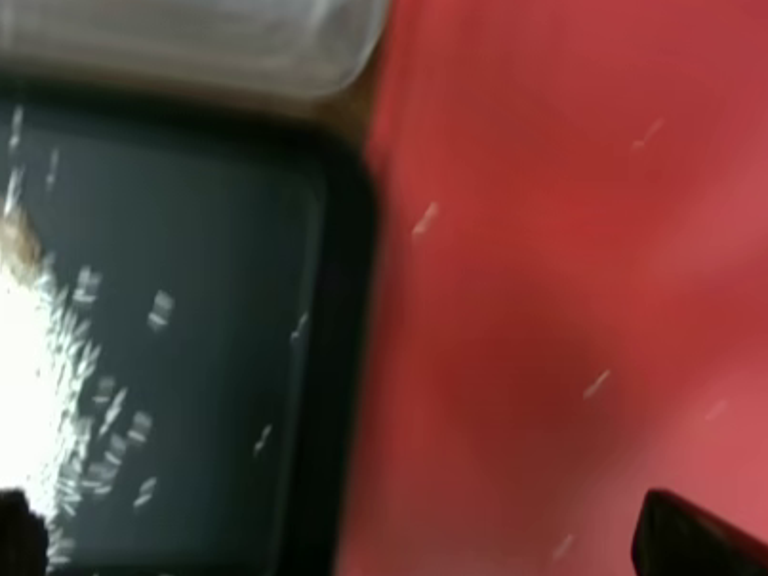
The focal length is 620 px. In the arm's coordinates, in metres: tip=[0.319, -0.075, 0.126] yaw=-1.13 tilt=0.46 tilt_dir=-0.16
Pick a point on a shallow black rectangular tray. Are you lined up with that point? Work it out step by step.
Shallow black rectangular tray: pixel (218, 212)
Spot straight below the gripper: (236, 368)
Offset right in the picture ≈ -0.007 m
Offset up in the picture ≈ 0.055 m
Picture right, in the arm's axes = (cos(yaw), sin(yaw)) = (cos(-1.13), sin(-1.13)) = (0.427, -0.904)
Picture up, in the arm's axes = (-sin(yaw), cos(yaw)) = (0.904, 0.427)
Move = offset right × picture right + offset up × picture up = -0.007 × (0.427, -0.904) + 0.055 × (0.904, 0.427) = (0.047, 0.030) m
Target = tip + move = (0.319, -0.075) + (0.047, 0.030) = (0.366, -0.045) m
Distance to move = √(0.047² + 0.030²) = 0.056 m
Lined up (within 0.02 m)? 0.056 ≥ 0.02, so no
